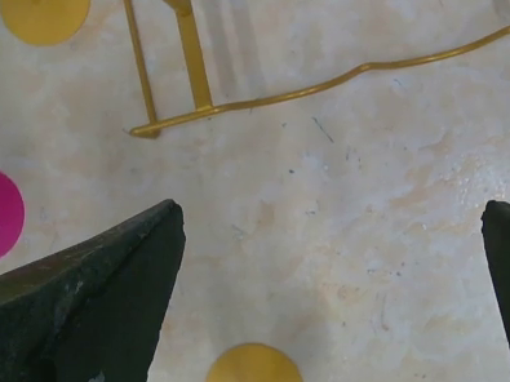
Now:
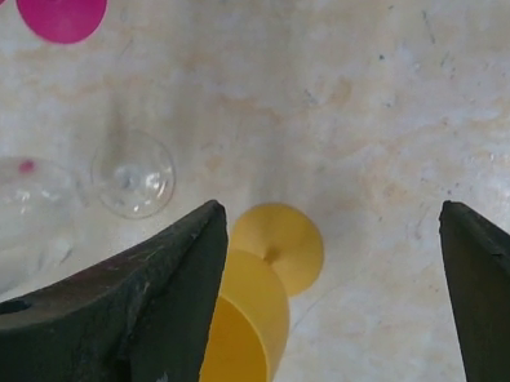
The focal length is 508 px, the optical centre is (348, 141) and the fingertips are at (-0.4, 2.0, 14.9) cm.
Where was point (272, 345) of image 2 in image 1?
out of view
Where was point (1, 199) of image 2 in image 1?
out of view
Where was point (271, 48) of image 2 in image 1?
[189, 197]
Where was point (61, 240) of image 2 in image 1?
out of view
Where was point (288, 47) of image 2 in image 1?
[204, 191]
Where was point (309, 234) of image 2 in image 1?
[281, 364]
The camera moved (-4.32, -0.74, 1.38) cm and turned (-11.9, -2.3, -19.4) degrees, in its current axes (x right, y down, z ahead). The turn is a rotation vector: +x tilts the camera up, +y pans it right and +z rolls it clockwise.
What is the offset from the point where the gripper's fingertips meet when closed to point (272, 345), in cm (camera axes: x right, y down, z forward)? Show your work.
Same point in image 1: out of view, so can't triangulate
Depth by eye ≈ 22.8 cm
Right of the camera = (x - centre x) × depth / focal length = (272 - 348) × 22.8 / 508 = -3.4 cm
Down from the camera = (y - centre y) × depth / focal length = (345 - 141) × 22.8 / 508 = 9.2 cm
From the fingertips = (right, down, depth) - fingertips = (-3.4, 9.2, 22.8) - (-0.4, 2.0, 14.9) = (-3.0, 7.2, 7.9) cm
Between the fingers? no
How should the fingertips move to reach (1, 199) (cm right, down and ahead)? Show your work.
Same point in image 1: out of view, so can't triangulate
Depth by eye ≈ 26.1 cm
Right of the camera ≈ -18.1 cm
Down from the camera ≈ 3.0 cm
From the fingertips = (right, down, depth) - fingertips = (-18.1, 3.0, 26.1) - (-0.4, 2.0, 14.9) = (-17.7, 1.0, 11.2) cm
Between the fingers? no
